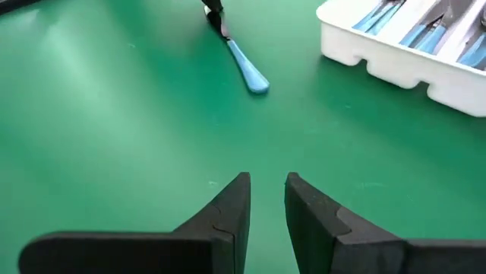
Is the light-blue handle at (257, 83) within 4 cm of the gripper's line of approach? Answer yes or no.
Yes.
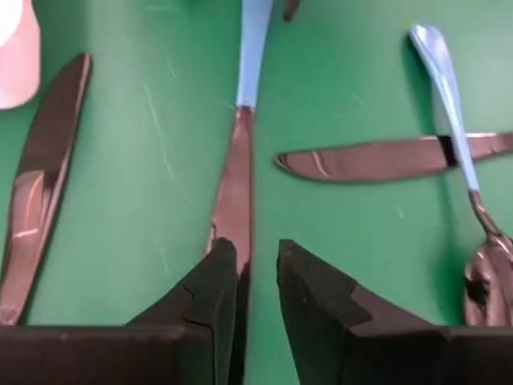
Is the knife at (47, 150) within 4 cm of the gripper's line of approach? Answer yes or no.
No.
